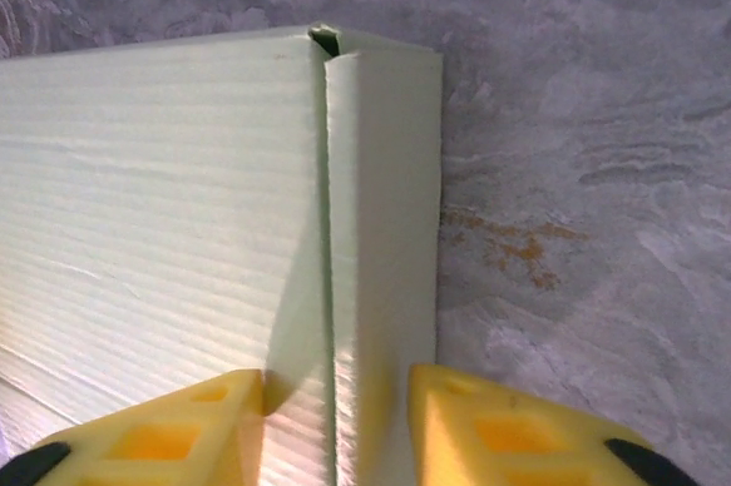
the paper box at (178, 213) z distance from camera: 3.7 inches
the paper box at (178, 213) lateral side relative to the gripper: Left
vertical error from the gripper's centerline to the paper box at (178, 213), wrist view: Up: 1.2 inches
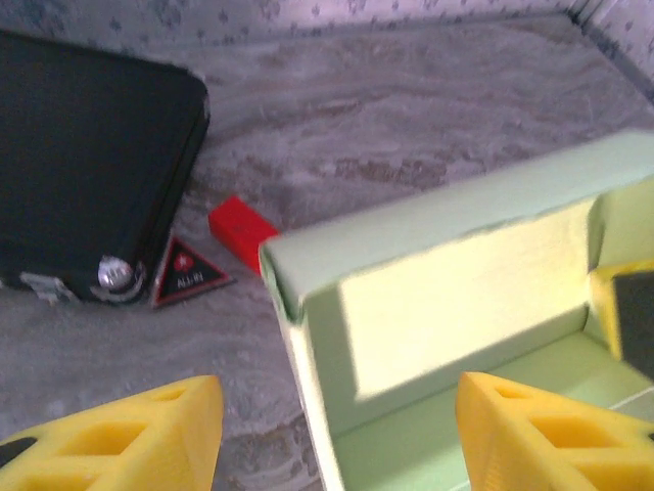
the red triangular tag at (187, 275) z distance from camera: 12.5 inches
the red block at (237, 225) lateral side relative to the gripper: Left
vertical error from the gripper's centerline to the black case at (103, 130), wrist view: Up: 0.9 inches
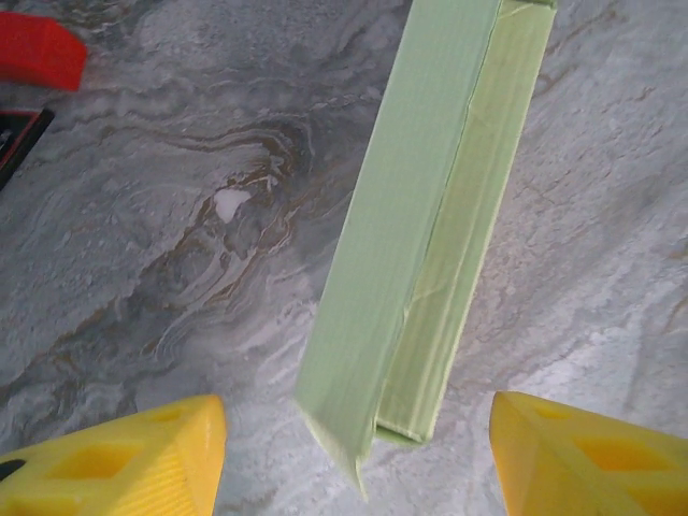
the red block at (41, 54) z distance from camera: 9.1 inches
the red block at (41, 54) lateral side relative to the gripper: Left
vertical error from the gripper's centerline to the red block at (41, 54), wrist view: Up: 2.9 inches
